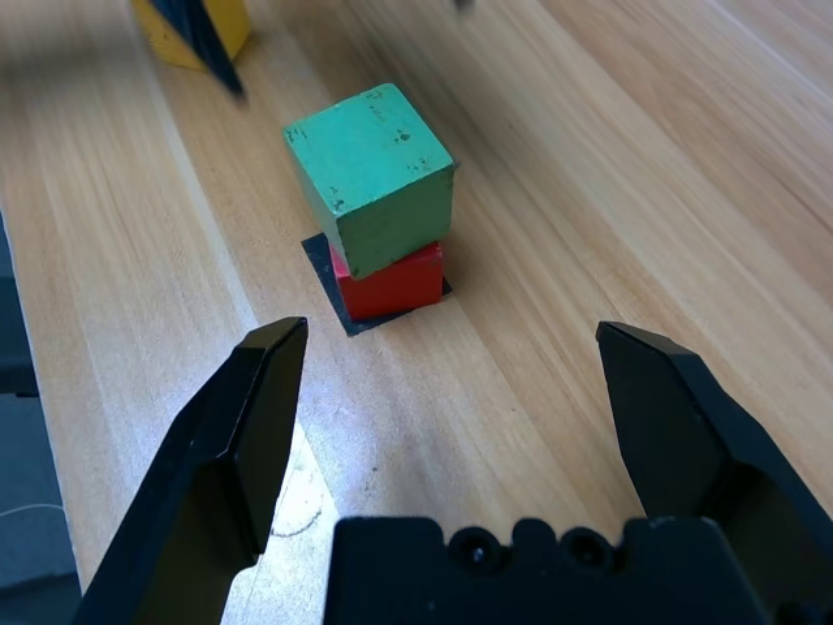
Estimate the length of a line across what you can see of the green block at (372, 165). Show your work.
Actual span ≈ 5.7 cm
Edge pixels: (341, 102), (414, 249)
Apparent span = √((414 − 341)² + (249 − 102)²) = 164 px
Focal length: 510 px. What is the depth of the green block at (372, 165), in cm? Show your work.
Distance = focal length × actual span / apparent span = 510 × 5.7 / 164 = 17.7 cm
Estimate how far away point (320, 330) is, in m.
0.225
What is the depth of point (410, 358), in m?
0.219
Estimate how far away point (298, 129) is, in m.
0.173
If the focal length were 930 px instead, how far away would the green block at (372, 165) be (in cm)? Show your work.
Distance = focal length × actual span / apparent span = 930 × 5.7 / 164 = 32.3 cm
